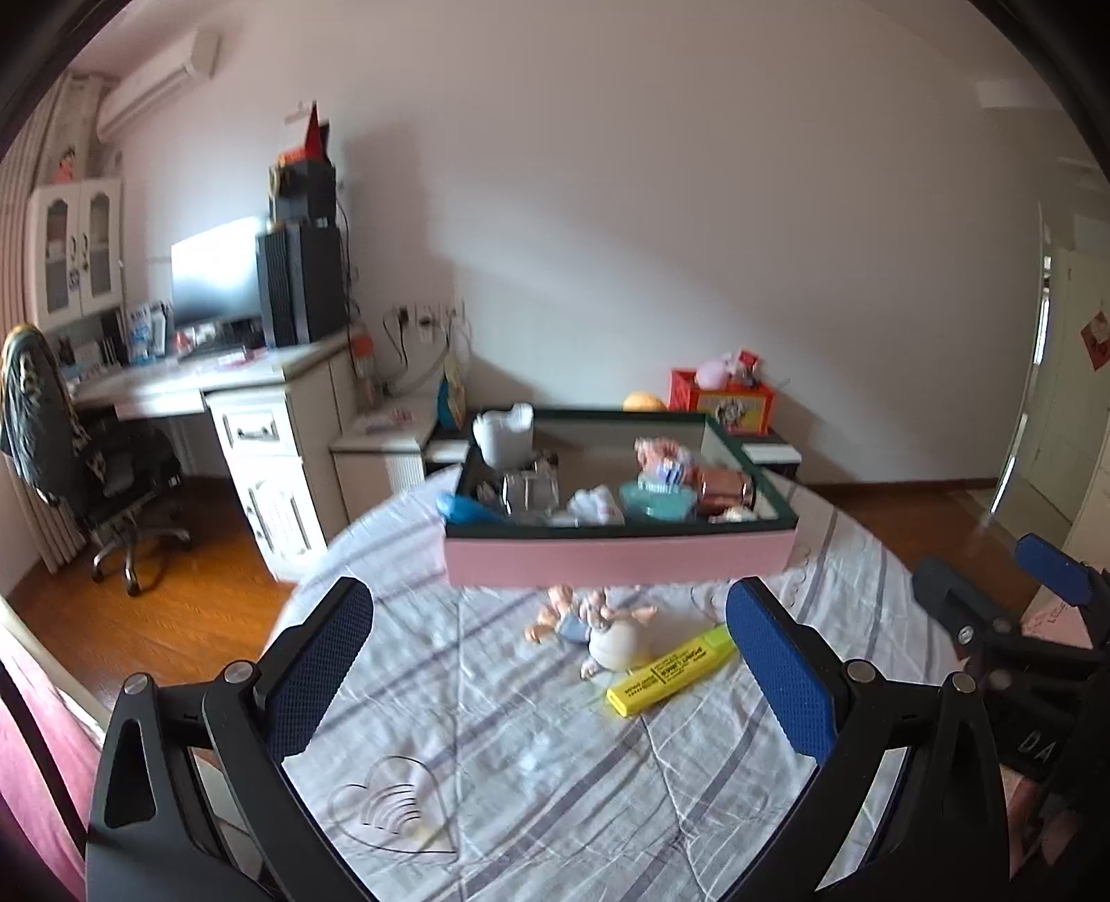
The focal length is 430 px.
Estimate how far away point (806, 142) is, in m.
1.072
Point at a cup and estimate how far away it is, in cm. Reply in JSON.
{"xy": [503, 434], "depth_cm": 38.5}
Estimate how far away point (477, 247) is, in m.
1.283
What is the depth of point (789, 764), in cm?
16.8
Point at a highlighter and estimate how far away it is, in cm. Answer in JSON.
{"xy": [672, 669], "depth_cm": 23.5}
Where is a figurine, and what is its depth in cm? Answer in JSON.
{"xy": [595, 628], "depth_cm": 24.6}
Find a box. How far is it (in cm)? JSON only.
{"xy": [617, 562], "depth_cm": 31.0}
